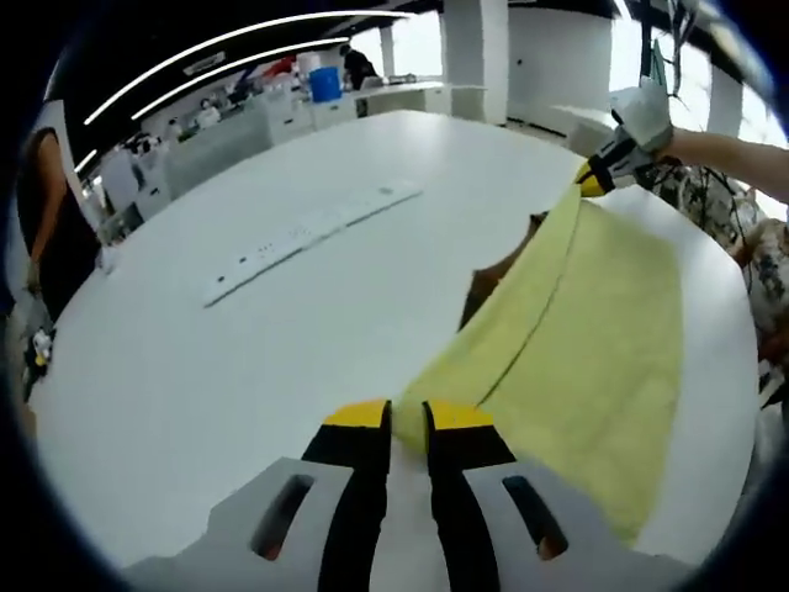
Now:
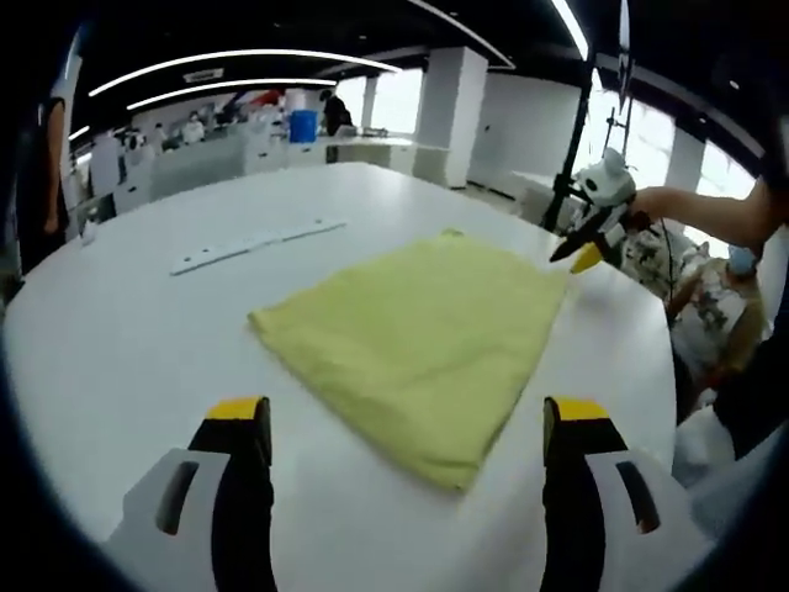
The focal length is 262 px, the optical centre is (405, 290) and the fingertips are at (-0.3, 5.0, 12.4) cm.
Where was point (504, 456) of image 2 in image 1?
[667, 510]
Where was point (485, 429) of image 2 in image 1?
[650, 482]
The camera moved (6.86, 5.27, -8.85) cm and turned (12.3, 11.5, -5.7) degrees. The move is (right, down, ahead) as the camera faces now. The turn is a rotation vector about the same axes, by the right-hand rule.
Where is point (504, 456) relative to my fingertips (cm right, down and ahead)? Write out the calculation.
Match in image 1: (667, 510)
Lens distortion: too large to triangulate
Depth by eye ~ 14.4 cm
Right of the camera ~ 6.8 cm
Down from the camera ~ 11.4 cm
Offset = (right, down, depth) - fingertips = (6.8, 11.4, 14.4) - (-0.3, 5.0, 12.4) = (7.1, 6.4, 2.0) cm
Between the fingers? no
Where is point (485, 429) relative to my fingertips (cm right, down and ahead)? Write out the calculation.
Match in image 1: (650, 482)
Lens distortion: too large to triangulate
Depth by eye ~ 16.1 cm
Right of the camera ~ 5.7 cm
Down from the camera ~ 9.9 cm
Offset = (right, down, depth) - fingertips = (5.7, 9.9, 16.1) - (-0.3, 5.0, 12.4) = (6.0, 4.9, 3.7) cm
Between the fingers? no
